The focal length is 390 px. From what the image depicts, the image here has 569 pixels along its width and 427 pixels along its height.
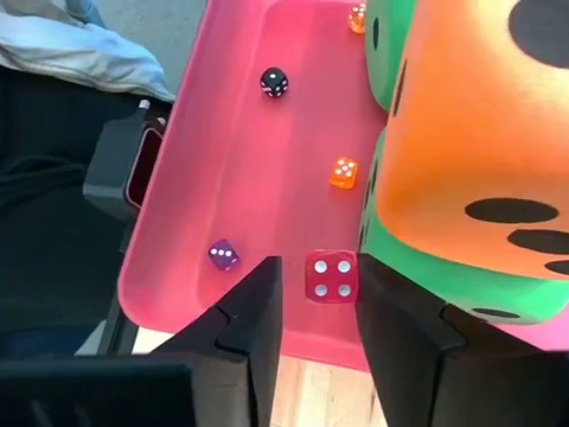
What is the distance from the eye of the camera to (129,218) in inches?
7.85

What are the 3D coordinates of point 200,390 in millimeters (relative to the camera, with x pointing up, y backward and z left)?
(-17, -38, 8)

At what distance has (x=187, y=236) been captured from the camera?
0.713 ft

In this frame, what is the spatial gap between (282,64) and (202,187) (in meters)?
0.105

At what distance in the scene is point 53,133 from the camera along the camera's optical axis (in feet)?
1.513

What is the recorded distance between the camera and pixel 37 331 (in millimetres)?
477

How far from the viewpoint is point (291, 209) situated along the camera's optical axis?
23.0 cm

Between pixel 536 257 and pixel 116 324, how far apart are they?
8.12 inches

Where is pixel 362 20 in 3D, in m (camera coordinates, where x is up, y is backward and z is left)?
(0.130, -0.259, -0.053)

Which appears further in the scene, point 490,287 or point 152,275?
point 152,275

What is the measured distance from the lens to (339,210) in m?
0.226

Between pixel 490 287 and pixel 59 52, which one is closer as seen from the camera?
pixel 490 287

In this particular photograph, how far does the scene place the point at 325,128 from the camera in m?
0.244

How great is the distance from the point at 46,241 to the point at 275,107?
0.321m

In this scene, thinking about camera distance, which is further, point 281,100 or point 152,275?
point 281,100

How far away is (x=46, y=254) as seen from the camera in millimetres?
427

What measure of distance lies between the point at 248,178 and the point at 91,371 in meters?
0.206

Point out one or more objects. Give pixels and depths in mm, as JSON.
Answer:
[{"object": "small red die", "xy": [328, 276], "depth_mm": 104}]
